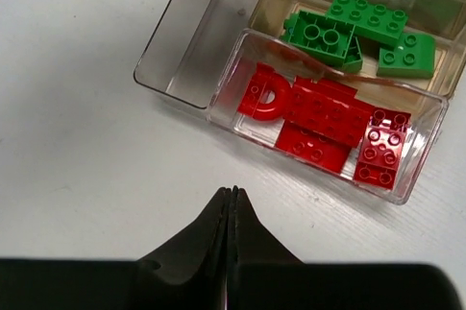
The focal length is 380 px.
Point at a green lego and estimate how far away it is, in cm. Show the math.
Location: (411, 59)
Endpoints: (380, 56), (434, 56)
Size in pixels = 434 - 380 = 54 px
Actual size: about 4.6 cm
Distance from the camera = focal length * actual size / size in pixels = 380 * 4.6 / 54 = 32.4 cm
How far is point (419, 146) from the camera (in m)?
0.285
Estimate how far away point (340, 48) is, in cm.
30.9
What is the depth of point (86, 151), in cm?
38.1
